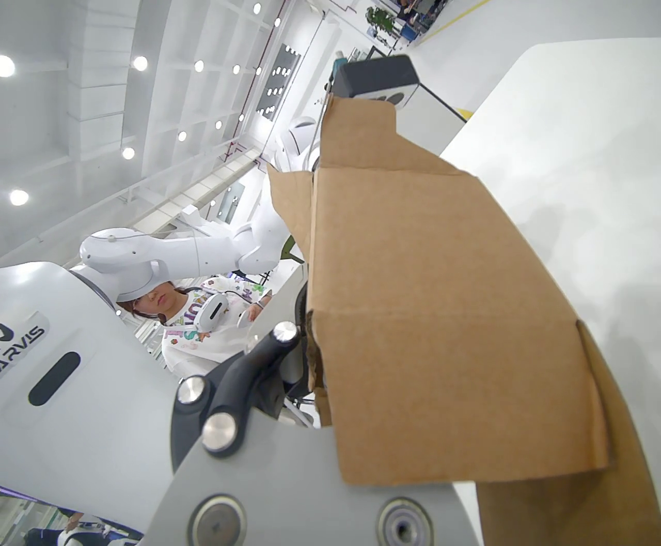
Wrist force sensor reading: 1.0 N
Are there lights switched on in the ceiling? Yes, several are lit.
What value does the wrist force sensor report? 1.0 N
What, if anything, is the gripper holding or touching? The gripper appears to be holding a brown cardboard box.
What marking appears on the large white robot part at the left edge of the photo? It bears dark lettering, partly cut off by the edge of the photo, that ends in "ARVIS".
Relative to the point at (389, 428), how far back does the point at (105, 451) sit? Approx. 236 millimeters.
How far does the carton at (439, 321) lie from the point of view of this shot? Approx. 67 millimeters.
